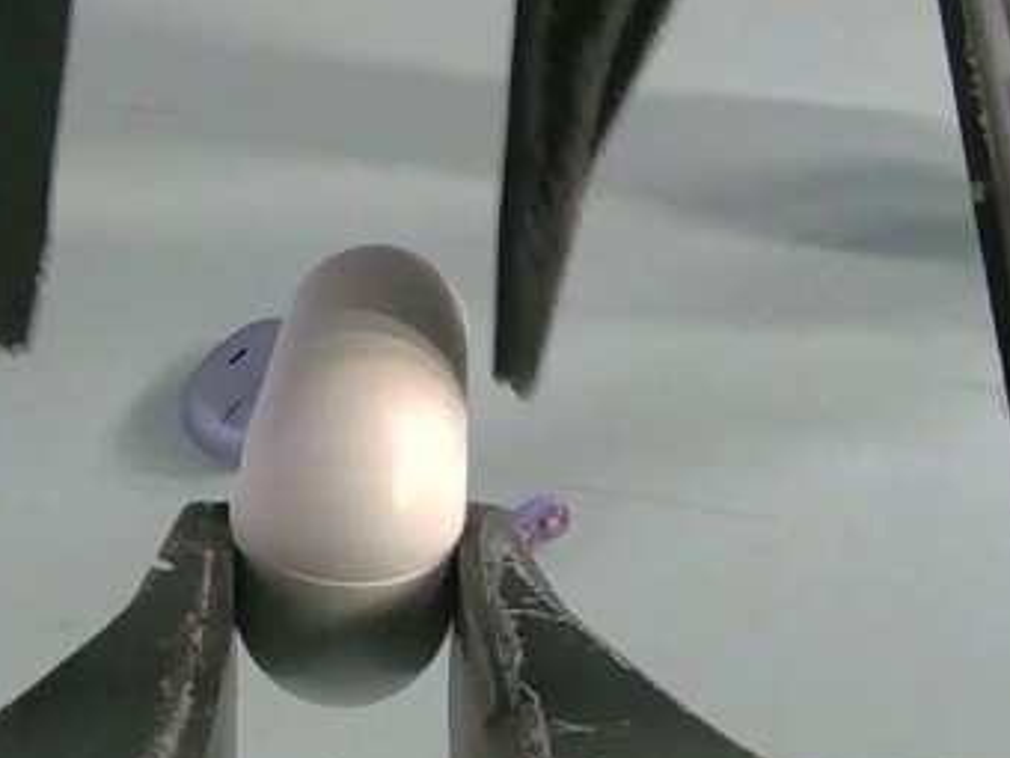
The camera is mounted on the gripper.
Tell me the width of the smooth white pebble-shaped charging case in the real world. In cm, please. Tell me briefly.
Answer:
2.4 centimeters
